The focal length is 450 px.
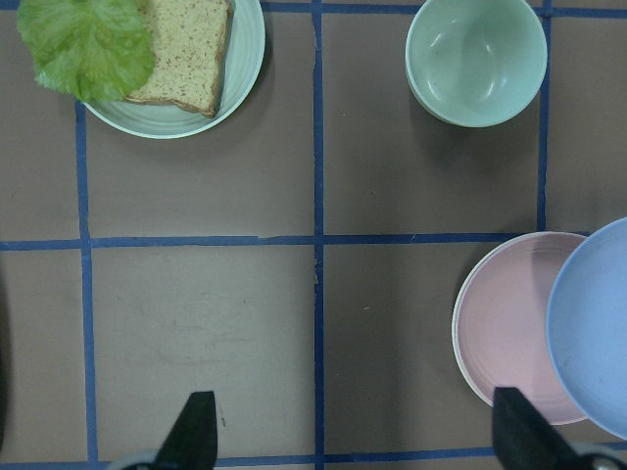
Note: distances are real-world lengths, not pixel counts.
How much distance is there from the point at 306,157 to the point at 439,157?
5.59 inches

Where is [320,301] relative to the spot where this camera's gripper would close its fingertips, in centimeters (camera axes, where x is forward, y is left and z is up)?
(32.4, 0.9, -1.3)

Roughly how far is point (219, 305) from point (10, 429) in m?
0.26

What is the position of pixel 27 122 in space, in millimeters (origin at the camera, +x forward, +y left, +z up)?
(459, 295, 113)

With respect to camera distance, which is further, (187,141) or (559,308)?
(187,141)

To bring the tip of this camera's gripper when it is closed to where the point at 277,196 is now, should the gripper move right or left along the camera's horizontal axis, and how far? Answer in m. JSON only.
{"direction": "left", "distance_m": 0.054}

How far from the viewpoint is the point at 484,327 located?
0.49 meters

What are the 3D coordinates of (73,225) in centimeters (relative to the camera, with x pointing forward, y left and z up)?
(46.7, 25.2, 0.9)

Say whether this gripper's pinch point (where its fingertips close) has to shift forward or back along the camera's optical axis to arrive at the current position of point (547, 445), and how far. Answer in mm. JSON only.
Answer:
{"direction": "back", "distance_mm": 48}

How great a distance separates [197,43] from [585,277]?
1.437 feet

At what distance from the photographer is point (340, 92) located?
0.47 metres

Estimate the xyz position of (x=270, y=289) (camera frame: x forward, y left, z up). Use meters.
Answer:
(0.481, 0.050, -0.059)

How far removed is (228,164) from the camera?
47.2 cm

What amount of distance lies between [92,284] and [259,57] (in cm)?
28.8

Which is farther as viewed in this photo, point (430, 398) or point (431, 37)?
point (430, 398)

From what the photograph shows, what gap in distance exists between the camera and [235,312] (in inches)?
18.89

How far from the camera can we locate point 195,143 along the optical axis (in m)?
0.47

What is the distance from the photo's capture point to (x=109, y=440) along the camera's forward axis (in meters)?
0.48

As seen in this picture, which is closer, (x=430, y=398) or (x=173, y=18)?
(x=173, y=18)

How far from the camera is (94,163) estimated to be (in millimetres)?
465

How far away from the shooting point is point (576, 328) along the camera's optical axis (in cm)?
44.2

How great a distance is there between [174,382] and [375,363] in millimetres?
215

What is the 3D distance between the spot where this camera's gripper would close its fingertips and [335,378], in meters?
0.34

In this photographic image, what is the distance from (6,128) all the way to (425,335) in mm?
486

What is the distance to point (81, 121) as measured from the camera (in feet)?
1.51
